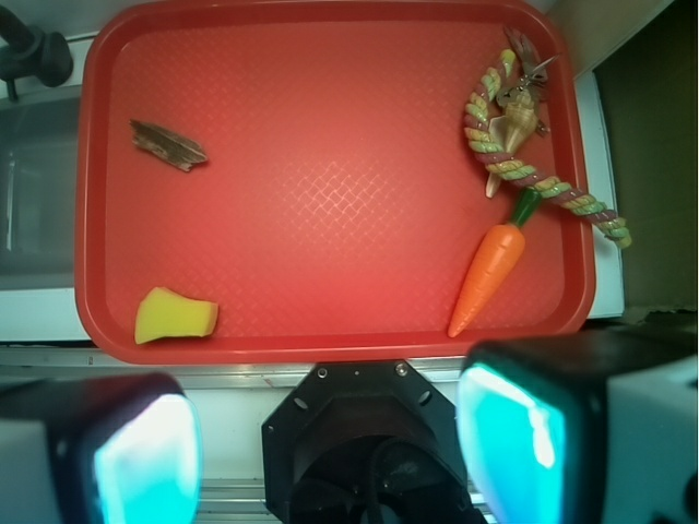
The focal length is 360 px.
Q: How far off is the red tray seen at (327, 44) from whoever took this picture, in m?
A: Approximately 0.301 meters.
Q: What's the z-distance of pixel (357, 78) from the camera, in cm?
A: Approximately 29.9 centimeters.
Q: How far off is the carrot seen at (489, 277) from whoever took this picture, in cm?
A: Approximately 26.8 centimeters.
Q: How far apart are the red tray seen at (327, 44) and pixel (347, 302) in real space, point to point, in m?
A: Approximately 0.221 meters.
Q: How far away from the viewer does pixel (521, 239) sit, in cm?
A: Approximately 26.9 centimeters.
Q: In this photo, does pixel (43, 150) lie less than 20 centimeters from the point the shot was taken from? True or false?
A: False.
